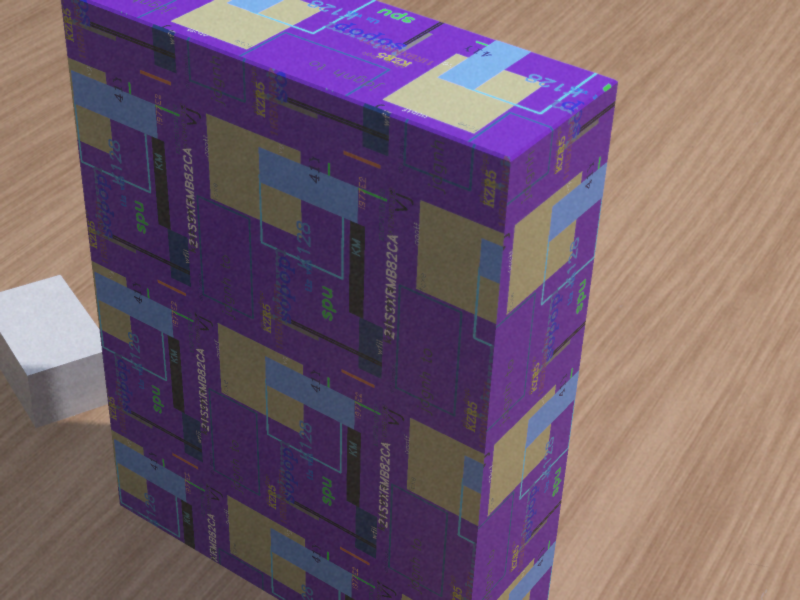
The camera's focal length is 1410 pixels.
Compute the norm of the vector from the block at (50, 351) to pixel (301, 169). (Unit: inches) 9.1 in
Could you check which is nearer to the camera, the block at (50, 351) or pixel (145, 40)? pixel (145, 40)
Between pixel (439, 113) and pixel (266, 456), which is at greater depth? pixel (266, 456)
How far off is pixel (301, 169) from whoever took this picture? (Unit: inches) 16.2 in
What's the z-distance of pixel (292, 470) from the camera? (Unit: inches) 19.1 in
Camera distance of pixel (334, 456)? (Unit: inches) 18.3 in
